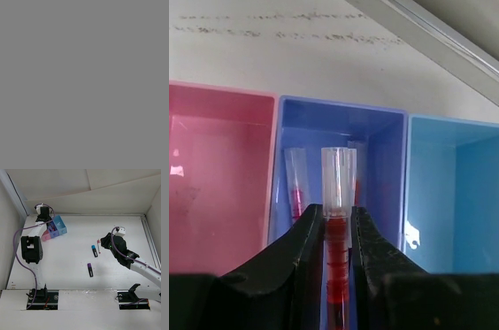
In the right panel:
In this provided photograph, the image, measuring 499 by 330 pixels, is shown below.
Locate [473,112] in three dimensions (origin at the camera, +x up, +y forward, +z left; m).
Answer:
(0.045, 0.292, -0.120)

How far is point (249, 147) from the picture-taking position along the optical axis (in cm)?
25.0

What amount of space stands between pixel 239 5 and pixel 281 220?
163 mm

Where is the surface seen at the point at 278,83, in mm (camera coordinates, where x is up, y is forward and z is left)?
(61, 262, 41)

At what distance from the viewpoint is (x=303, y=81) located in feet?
0.871

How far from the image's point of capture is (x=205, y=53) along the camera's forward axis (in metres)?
0.255

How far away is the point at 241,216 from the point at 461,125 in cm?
15.9

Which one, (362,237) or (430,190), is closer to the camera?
(362,237)

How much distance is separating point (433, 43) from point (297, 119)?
0.151 metres

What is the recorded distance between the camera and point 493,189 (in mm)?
225

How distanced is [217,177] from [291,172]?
0.051 meters

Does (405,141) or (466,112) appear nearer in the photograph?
(405,141)

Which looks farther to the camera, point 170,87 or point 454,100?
point 454,100

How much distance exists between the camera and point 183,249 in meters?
0.236

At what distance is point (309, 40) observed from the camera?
270mm

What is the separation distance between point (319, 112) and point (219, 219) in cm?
10.3

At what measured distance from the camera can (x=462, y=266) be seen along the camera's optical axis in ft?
0.829

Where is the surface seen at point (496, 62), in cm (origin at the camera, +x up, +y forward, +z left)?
(9.5, 31.5, -15.1)

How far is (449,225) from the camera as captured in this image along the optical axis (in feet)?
0.885

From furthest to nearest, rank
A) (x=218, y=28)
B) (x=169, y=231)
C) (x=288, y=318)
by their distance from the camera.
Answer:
1. (x=218, y=28)
2. (x=169, y=231)
3. (x=288, y=318)

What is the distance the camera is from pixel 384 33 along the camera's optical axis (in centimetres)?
28.3

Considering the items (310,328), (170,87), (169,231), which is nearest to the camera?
(310,328)

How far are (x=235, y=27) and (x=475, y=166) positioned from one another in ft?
0.668
